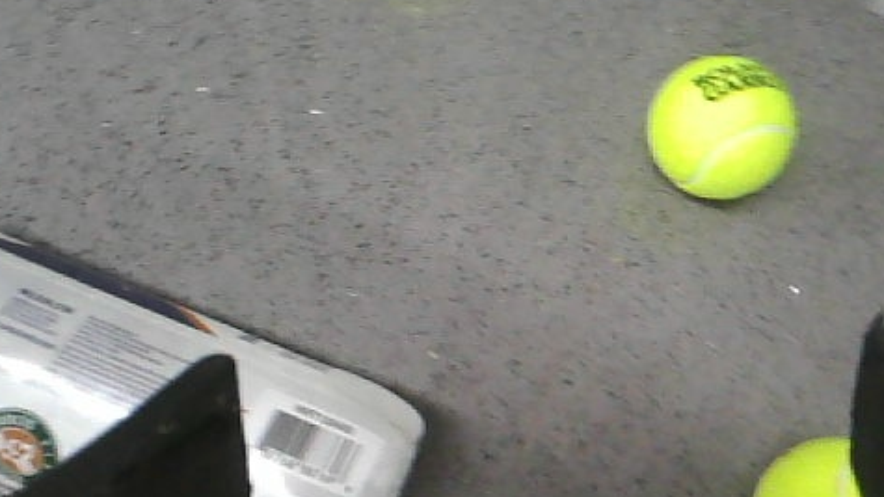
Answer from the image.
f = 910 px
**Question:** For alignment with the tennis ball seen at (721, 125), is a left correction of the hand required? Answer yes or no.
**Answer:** No.

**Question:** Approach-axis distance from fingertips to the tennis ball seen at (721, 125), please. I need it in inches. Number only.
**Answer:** 11.4

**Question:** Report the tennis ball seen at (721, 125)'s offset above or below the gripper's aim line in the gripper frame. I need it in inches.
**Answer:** down 2.3

